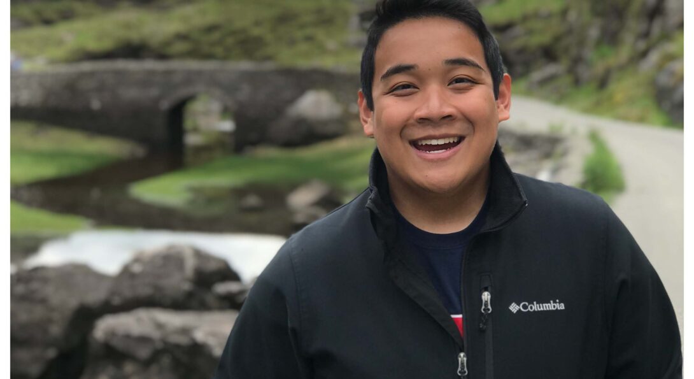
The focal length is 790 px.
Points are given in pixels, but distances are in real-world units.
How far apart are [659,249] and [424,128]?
5.71 metres

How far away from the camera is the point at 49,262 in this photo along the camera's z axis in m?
23.9

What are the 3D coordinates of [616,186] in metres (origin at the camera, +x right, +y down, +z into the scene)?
(3.81, -0.04, 11.11)

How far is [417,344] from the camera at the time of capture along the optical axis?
2.25 meters

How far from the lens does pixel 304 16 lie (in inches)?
1524

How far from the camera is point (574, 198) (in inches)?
96.7

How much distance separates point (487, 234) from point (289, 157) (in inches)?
1126

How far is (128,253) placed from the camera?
24.4m

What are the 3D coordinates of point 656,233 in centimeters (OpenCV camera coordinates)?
(326, 46, 828)

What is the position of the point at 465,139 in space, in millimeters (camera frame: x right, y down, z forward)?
(357, -151, 2359)

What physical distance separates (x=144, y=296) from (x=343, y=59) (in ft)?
62.8

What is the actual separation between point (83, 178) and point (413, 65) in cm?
3044

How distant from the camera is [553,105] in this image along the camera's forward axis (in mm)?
24484

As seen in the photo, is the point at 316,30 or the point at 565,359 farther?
the point at 316,30

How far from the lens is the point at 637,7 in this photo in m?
21.9

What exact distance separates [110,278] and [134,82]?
1615 cm

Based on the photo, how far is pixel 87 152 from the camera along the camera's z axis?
107 feet

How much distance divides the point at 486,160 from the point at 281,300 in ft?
2.48

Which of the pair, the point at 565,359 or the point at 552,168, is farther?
the point at 552,168

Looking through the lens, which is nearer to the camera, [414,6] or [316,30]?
[414,6]

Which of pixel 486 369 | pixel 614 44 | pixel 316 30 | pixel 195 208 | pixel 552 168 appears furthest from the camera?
pixel 316 30

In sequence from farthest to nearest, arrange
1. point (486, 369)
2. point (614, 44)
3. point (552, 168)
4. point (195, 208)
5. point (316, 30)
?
1. point (316, 30)
2. point (195, 208)
3. point (614, 44)
4. point (552, 168)
5. point (486, 369)

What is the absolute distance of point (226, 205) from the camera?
27703 millimetres
